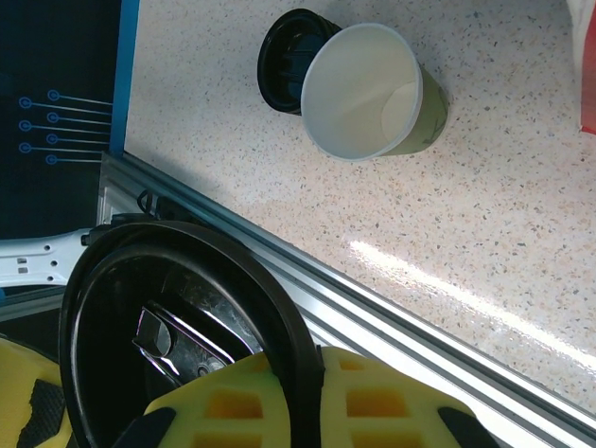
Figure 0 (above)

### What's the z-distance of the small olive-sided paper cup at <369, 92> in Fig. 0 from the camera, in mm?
320

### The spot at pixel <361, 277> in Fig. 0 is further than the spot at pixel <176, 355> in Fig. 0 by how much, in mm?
267

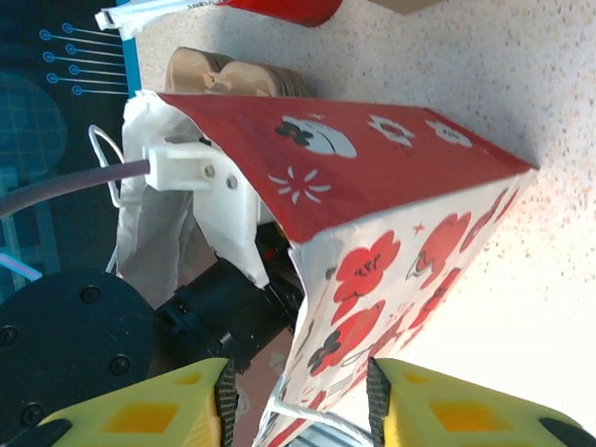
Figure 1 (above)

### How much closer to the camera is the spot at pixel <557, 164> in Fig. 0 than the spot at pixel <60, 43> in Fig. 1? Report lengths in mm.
448

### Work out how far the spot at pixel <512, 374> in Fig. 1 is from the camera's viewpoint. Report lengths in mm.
333

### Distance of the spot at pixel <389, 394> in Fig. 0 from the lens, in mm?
68

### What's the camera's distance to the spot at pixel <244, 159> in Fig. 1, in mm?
151

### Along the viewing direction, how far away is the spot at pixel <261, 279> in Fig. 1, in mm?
200

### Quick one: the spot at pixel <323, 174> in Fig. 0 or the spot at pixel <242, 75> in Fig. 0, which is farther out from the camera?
spot at pixel <242, 75> in Fig. 0

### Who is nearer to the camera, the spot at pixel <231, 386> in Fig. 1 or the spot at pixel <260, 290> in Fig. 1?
spot at pixel <231, 386> in Fig. 1

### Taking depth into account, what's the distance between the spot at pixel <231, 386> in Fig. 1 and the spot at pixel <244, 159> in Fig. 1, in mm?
87

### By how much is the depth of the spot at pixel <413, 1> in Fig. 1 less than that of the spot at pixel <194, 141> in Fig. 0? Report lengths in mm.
204

